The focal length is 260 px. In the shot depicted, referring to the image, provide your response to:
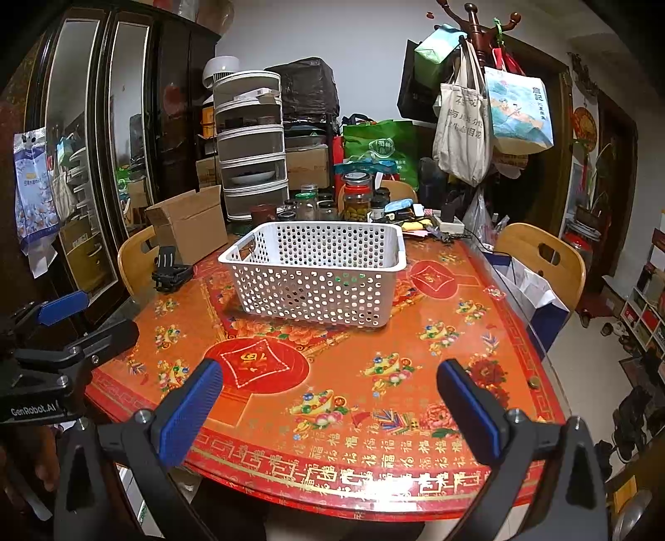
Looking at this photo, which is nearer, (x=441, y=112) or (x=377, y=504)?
(x=377, y=504)

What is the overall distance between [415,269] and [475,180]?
0.530m

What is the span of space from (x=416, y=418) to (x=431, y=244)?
1.867ft

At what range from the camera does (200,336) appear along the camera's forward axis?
425 millimetres

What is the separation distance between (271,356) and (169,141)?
1273 millimetres

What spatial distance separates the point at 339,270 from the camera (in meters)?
0.354

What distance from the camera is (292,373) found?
354mm

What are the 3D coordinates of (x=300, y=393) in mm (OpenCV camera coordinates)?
(-39, 145, 325)

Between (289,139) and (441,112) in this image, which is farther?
(289,139)

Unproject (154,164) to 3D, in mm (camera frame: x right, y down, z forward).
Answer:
(-807, -563, 878)

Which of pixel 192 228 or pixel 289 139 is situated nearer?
pixel 192 228

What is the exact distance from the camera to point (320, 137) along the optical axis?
42.11 inches

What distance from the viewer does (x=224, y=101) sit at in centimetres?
63.3

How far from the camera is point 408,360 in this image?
1.190ft

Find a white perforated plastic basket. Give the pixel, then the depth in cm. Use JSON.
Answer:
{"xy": [316, 275], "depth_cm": 36.8}

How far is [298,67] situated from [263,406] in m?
1.370

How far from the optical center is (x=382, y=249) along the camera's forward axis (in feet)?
1.752

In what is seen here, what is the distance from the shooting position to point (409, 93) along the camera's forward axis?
802mm
